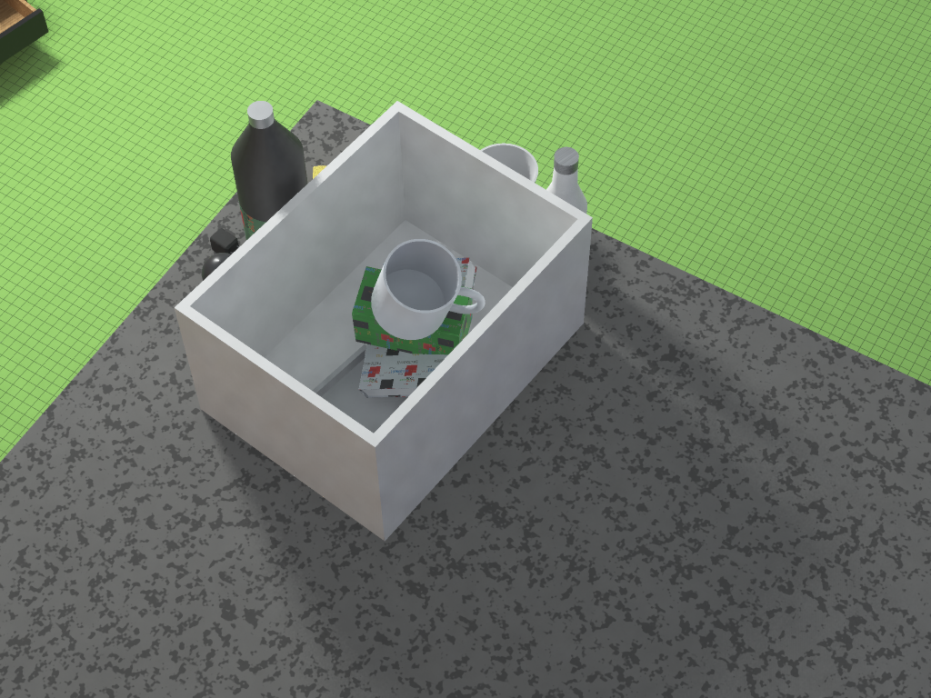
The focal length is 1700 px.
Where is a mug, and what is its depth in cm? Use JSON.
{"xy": [419, 290], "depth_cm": 203.8}
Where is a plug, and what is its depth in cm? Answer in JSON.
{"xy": [224, 242], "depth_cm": 224.2}
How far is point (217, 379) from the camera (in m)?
2.017
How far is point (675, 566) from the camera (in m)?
2.004
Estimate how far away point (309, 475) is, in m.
2.040
